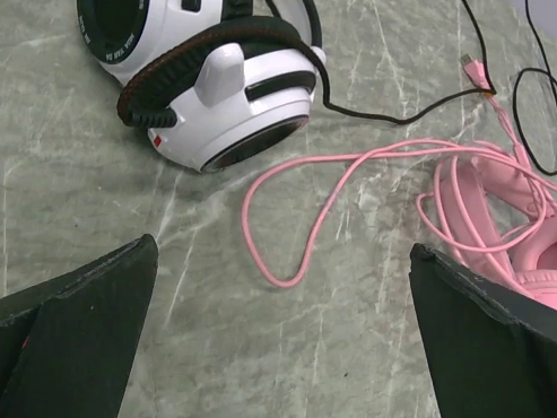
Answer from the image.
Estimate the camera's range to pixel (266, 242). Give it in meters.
Somewhere near 0.295 metres.
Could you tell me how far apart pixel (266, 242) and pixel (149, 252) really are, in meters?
The distance is about 0.152 metres.
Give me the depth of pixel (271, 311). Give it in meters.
Close to 0.282 metres.
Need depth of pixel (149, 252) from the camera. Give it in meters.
That's 0.147 metres.
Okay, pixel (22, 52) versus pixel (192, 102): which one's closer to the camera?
It's pixel (192, 102).
